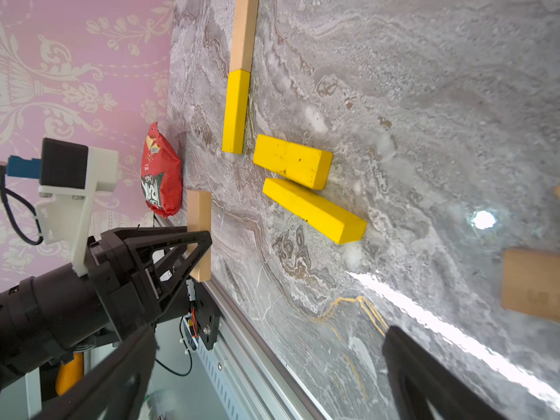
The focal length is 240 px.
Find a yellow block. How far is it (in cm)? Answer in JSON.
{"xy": [340, 225], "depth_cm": 15.7}
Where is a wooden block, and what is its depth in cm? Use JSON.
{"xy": [543, 295], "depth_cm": 9.8}
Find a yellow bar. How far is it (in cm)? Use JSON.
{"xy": [302, 163], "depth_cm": 20.1}
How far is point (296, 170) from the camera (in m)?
0.207
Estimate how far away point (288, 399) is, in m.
0.243
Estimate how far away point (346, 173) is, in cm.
18.6
